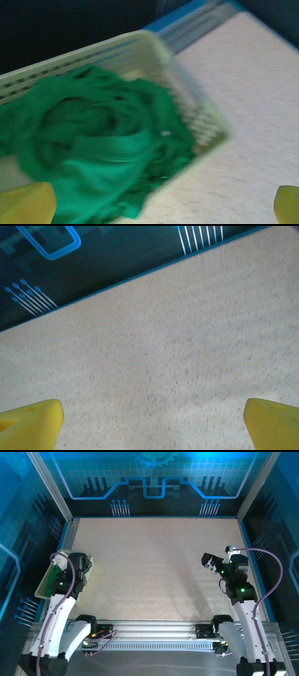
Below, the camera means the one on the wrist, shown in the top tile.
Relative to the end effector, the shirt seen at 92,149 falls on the left.
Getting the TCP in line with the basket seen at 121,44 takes six centimetres to the left and two centimetres up.
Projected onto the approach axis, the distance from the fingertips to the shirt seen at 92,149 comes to ten centimetres.
